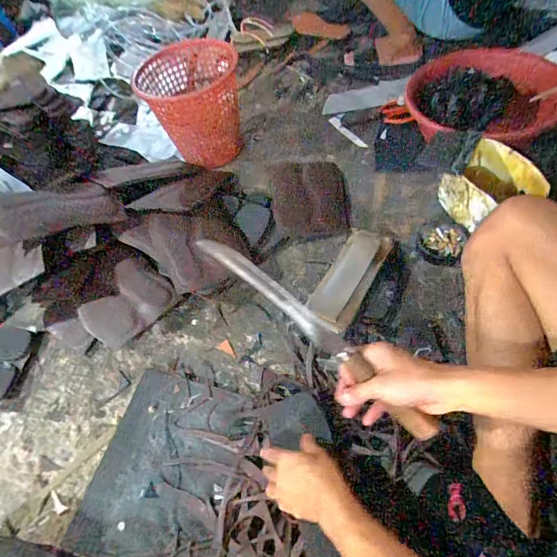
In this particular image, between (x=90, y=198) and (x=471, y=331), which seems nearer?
(x=471, y=331)

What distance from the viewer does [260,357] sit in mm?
709

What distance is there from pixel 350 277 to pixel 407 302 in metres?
0.115

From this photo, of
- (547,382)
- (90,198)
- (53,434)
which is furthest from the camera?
(90,198)

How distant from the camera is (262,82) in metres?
1.132

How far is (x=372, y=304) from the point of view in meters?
0.699

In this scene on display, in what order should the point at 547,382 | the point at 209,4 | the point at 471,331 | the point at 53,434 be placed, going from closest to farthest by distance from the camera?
the point at 547,382 < the point at 471,331 < the point at 53,434 < the point at 209,4

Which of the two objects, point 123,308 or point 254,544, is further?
point 123,308

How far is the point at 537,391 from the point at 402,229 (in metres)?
0.505

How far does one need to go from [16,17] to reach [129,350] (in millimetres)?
1935

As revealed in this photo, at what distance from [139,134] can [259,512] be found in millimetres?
1095

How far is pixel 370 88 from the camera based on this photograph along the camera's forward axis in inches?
43.73

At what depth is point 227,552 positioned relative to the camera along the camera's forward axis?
528 mm

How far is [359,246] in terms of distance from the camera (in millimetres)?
758

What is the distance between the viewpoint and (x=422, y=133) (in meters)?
0.821

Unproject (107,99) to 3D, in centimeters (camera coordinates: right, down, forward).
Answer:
(-61.9, -64.5, 137.5)

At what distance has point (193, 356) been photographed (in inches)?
29.00

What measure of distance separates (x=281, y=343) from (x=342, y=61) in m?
0.958

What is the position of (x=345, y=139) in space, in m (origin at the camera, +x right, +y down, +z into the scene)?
(0.176, -0.365, 1.002)

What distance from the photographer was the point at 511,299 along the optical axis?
18.05 inches

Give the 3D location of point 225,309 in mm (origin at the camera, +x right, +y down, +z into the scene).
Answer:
(-107, 63, 771)

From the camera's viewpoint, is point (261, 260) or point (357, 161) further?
point (357, 161)

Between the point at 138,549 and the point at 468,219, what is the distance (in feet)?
2.543
